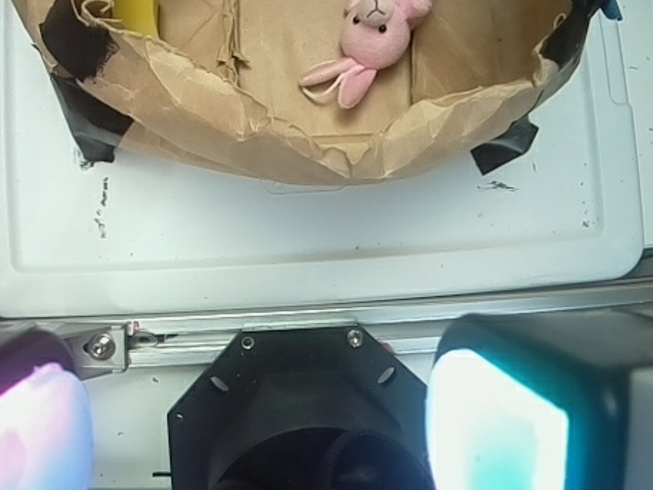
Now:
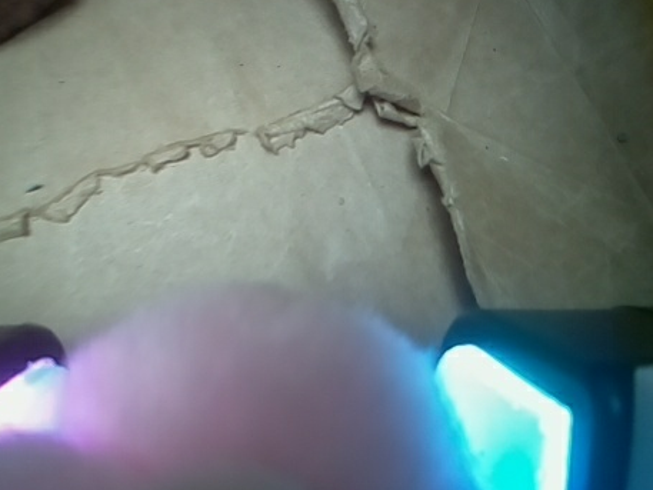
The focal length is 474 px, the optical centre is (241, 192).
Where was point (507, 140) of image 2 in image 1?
[451, 22]
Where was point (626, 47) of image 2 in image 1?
[514, 5]
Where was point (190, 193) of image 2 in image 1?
[334, 0]
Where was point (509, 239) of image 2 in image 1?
[436, 53]
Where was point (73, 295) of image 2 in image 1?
[286, 18]
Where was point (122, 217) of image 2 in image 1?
[309, 0]
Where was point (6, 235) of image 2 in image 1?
out of view
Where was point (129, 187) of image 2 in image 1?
out of view
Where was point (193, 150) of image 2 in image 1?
out of view
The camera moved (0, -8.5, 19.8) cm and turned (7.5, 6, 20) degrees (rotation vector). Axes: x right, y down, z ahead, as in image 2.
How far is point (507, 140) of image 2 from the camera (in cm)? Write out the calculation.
In image 1: (451, 22)
Lens distortion: too large to triangulate
Estimated depth ≈ 10.4 cm
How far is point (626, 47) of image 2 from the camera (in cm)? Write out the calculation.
In image 1: (514, 5)
Lens distortion: too large to triangulate
Estimated depth ≈ 10.6 cm
